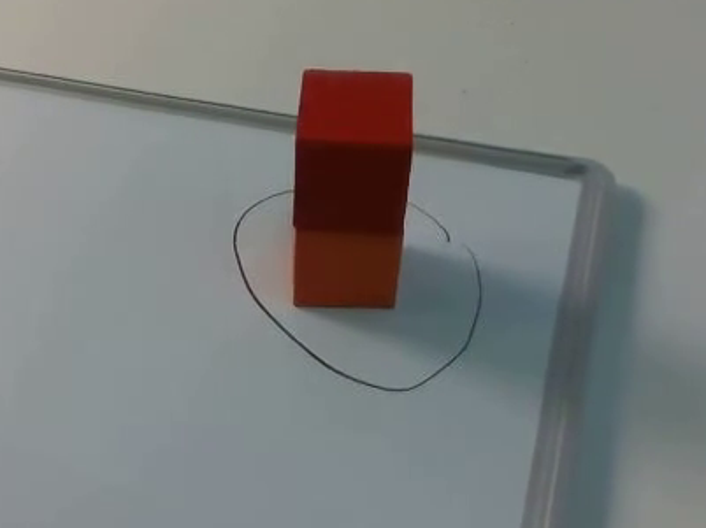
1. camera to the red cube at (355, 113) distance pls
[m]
0.444 meters.
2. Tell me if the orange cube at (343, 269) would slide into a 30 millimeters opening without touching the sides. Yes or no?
No.
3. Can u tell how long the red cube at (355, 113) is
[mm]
67 millimeters.
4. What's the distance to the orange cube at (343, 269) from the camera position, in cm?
48.9 centimeters.
